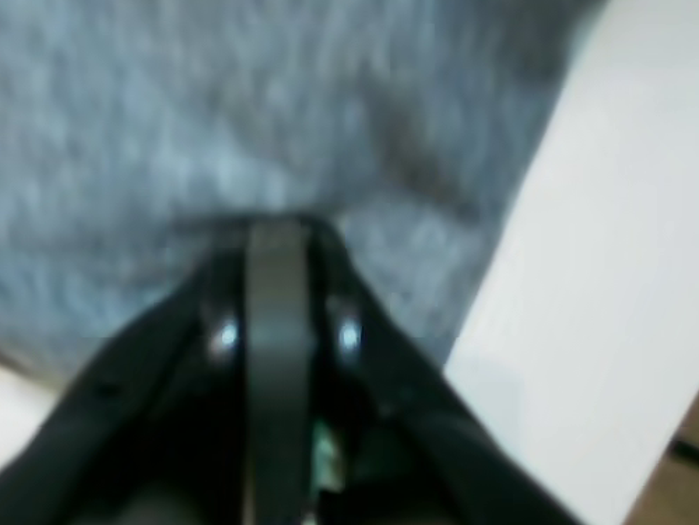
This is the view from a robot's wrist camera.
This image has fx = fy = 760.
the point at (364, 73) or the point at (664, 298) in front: the point at (364, 73)
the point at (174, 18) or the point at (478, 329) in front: the point at (174, 18)
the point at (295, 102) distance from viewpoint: 12.1 centimeters
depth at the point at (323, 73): 12.0 centimeters
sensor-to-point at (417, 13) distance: 12.0 centimeters
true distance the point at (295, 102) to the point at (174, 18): 2.2 centimeters
